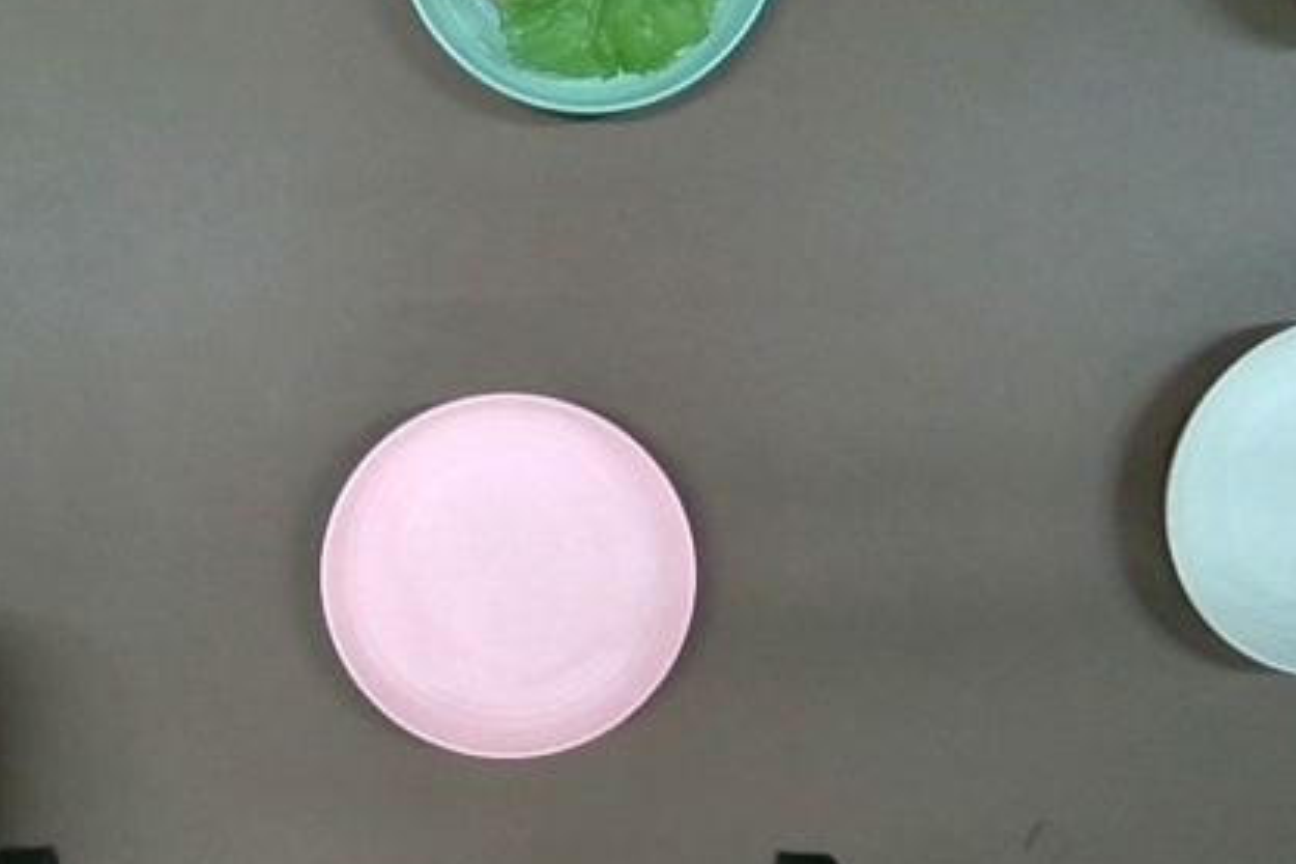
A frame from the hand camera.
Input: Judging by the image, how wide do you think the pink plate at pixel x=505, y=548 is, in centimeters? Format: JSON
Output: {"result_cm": 20.0}
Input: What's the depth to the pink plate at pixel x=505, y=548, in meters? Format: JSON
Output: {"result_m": 0.657}
